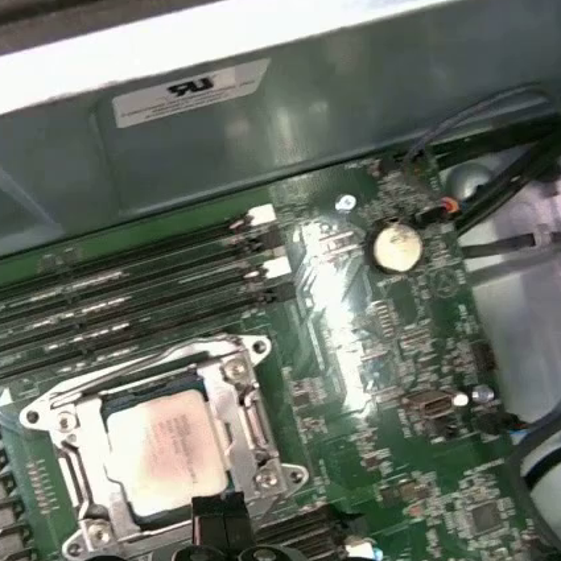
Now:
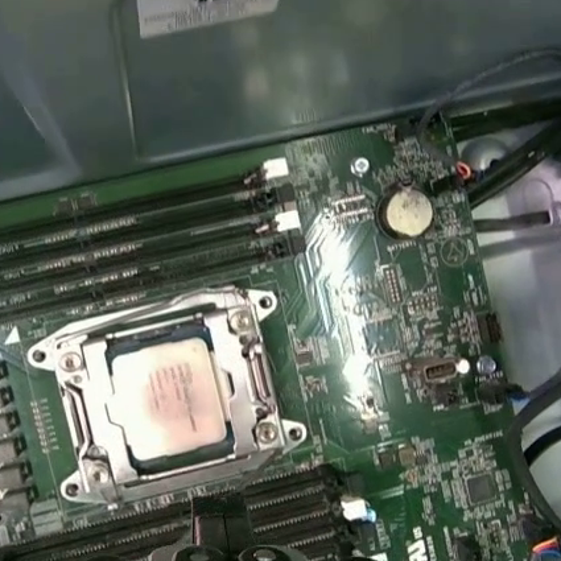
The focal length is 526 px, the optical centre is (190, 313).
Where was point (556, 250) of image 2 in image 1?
[545, 270]
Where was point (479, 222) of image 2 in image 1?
[467, 248]
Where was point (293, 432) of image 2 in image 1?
[294, 475]
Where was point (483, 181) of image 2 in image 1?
[469, 209]
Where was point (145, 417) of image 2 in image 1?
[144, 472]
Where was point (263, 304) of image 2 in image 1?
[256, 349]
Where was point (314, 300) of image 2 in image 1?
[307, 340]
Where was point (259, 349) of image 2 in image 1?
[255, 395]
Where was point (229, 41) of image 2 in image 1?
[209, 118]
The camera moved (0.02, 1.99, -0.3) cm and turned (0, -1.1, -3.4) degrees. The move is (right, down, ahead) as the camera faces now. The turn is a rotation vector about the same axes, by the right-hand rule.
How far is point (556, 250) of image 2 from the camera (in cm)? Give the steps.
Match in image 1: (545, 270)
Lens distortion: too large to triangulate
Estimated depth ≈ 24.0 cm
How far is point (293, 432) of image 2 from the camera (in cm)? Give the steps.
Match in image 1: (294, 475)
Lens distortion: small
With the camera's turn undone = (294, 475) rotated by (0, 1.1, 3.4) degrees = (295, 482)
Shift in y = 482 - 432 = 50 px
Pixels from centre = 482 - 313 = 169 px
Depth = (focal length × move down - pixels from centre × move ahead) / shift = (526 × 1.99 - 169 × (-0.3)) / 50 = (1046.74 - (-50.7)) / 50 = 1097.44 / 50 = 21.9 cm
